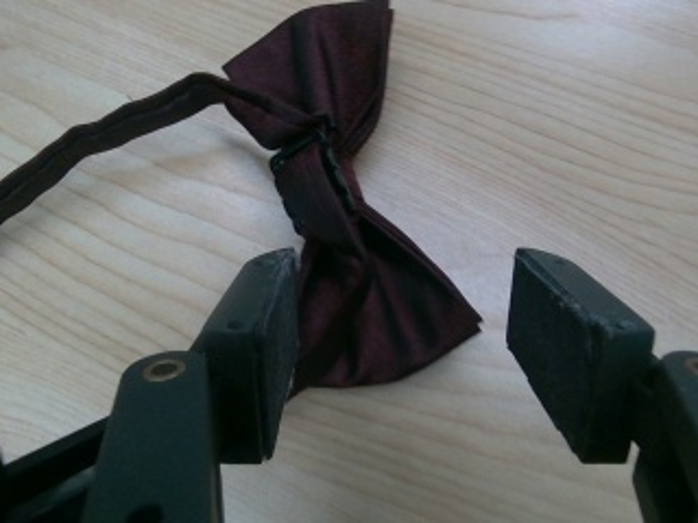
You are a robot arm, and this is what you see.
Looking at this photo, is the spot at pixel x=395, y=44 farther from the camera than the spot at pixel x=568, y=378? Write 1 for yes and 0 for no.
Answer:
1
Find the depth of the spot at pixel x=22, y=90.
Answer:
approximately 0.171 m
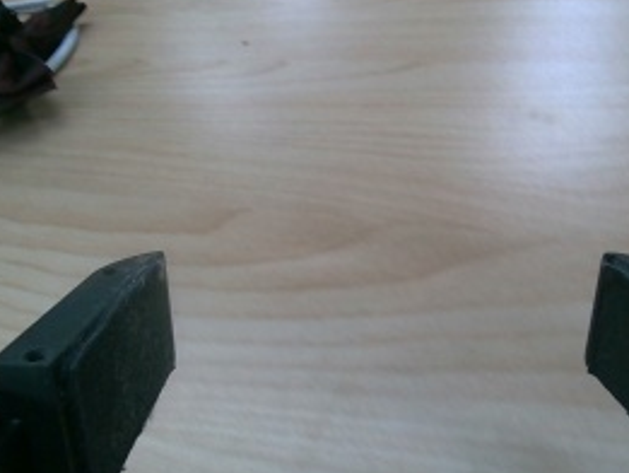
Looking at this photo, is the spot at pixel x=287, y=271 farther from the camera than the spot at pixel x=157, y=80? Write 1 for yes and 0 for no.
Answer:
0
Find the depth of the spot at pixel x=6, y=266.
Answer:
approximately 0.203 m
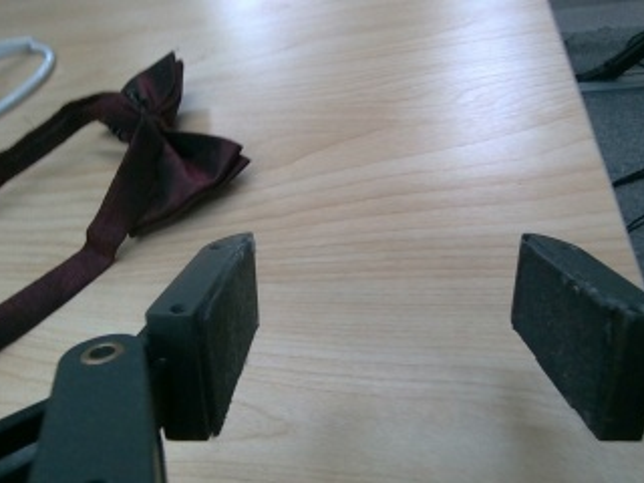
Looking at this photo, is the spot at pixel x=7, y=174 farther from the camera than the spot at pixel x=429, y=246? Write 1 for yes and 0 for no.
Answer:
1
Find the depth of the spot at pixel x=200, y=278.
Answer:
approximately 0.083 m
